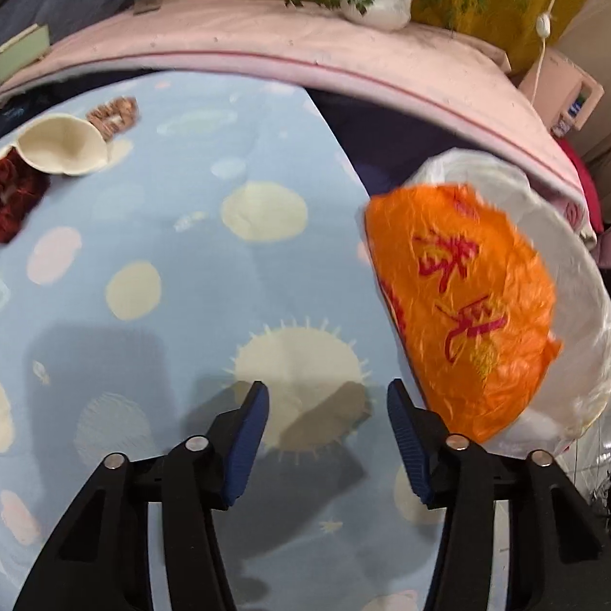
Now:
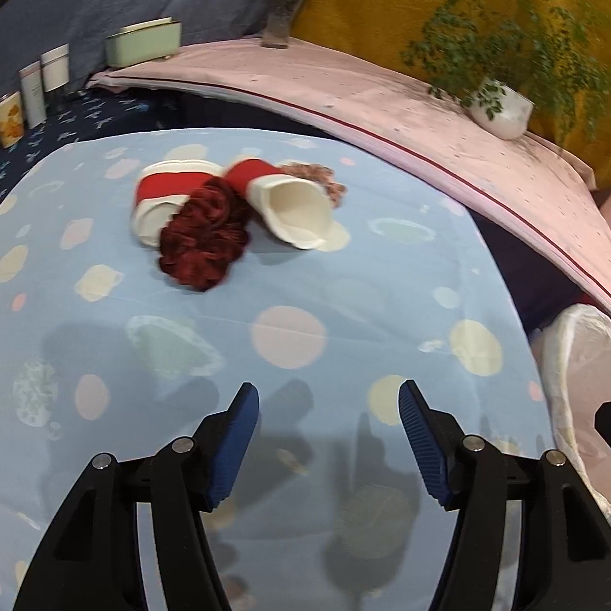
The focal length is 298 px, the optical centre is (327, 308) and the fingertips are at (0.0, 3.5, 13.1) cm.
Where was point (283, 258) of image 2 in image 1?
[68, 189]
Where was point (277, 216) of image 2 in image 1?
[41, 157]
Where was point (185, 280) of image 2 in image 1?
out of view
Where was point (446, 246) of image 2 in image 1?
[248, 121]
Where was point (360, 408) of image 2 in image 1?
[99, 305]
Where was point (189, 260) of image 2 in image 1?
out of view
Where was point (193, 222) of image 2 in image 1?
out of view
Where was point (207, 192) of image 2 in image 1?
out of view
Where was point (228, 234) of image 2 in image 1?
[22, 188]
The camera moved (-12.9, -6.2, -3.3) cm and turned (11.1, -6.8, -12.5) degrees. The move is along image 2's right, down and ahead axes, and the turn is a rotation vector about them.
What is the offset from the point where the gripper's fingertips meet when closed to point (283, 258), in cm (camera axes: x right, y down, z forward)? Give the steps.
Same point in image 1: (68, 189)
Lens distortion: too large to triangulate
Depth ≈ 22.6 cm
Right of the camera = (x - centre x) · depth / focal length = (283 - 327) · 22.6 / 298 = -3.3 cm
Down from the camera = (y - centre y) · depth / focal length = (258 - 308) · 22.6 / 298 = -3.8 cm
From the fingertips = (right, down, depth) - fingertips = (-3.3, -3.8, 22.6) - (0.0, 3.5, 13.1) = (-3.3, -7.3, 9.5) cm
Between the fingers? no
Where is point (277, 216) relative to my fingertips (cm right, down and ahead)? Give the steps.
Same point in image 1: (41, 157)
Lens distortion: too large to triangulate
Depth ≈ 18.9 cm
Right of the camera ≈ -3.3 cm
Down from the camera ≈ -6.1 cm
From the fingertips = (right, down, depth) - fingertips = (-3.3, -6.1, 18.9) - (0.0, 3.5, 13.1) = (-3.3, -9.6, 5.8) cm
Between the fingers? no
